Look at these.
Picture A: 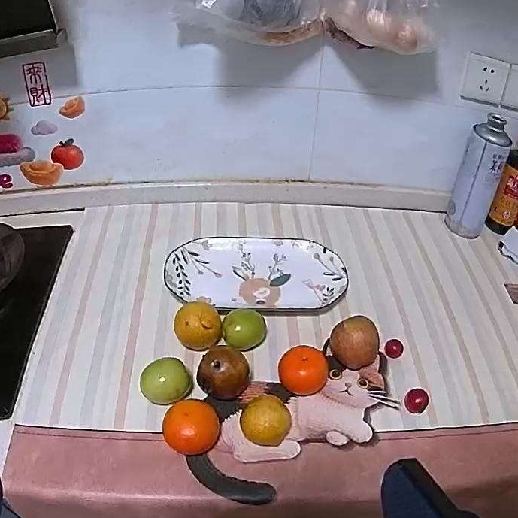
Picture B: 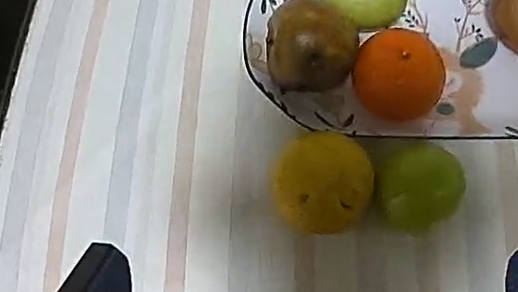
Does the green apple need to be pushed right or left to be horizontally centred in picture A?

right

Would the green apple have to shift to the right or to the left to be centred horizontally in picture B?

left

